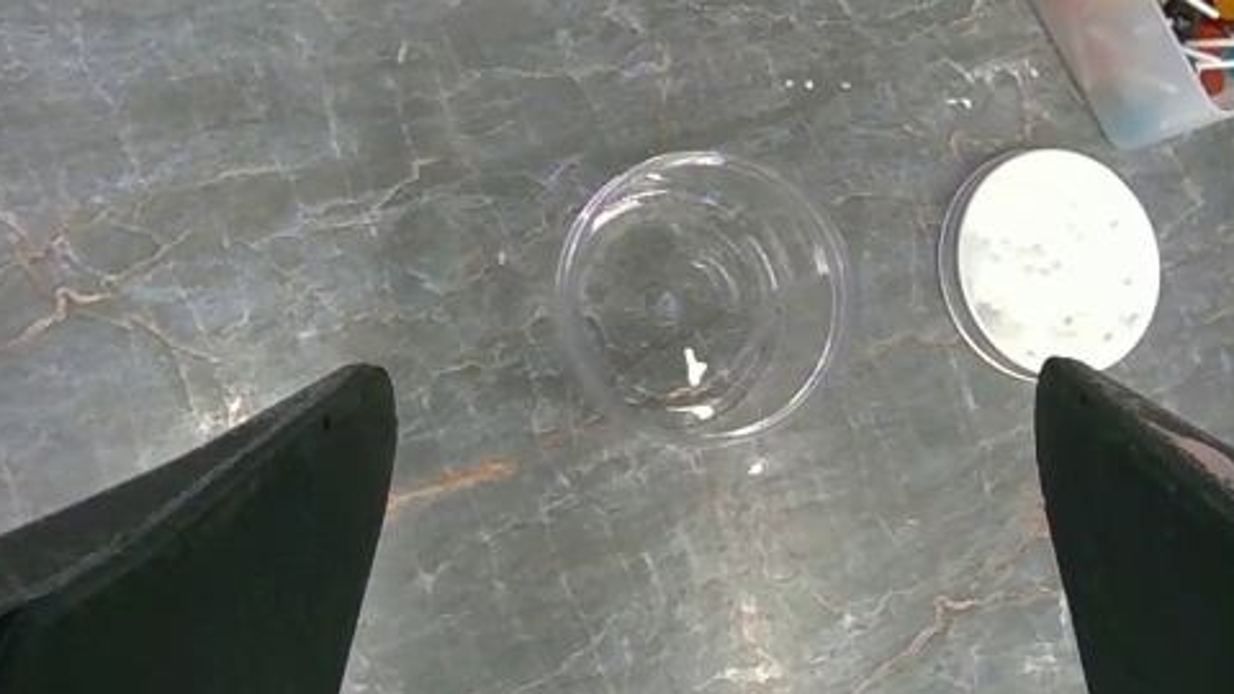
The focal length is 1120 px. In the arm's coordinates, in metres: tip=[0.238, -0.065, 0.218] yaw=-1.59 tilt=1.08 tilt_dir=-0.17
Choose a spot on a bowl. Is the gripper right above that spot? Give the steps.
Bowl: pixel (703, 271)
Going straight down, the gripper lands at: (544, 422)
Offset right in the image ~ 0.051 m
Offset up in the image ~ 0.049 m
Image right, in the arm's axes = (cos(yaw), sin(yaw)) = (cos(-1.59), sin(-1.59)) = (-0.019, -1.000)
Image up, in the arm's axes = (-sin(yaw), cos(yaw)) = (1.000, -0.019)
Move = offset right * image right + offset up * image up = 0.051 * (-0.019, -1.000) + 0.049 * (1.000, -0.019) = (0.048, -0.052) m
Target = tip + move = (0.238, -0.065) + (0.048, -0.052) = (0.286, -0.117) m
Distance to move = sqrt(0.048**2 + (-0.052)**2) = 0.071 m
Lined up (within 0.02 m)? 0.071 >= 0.02, so no
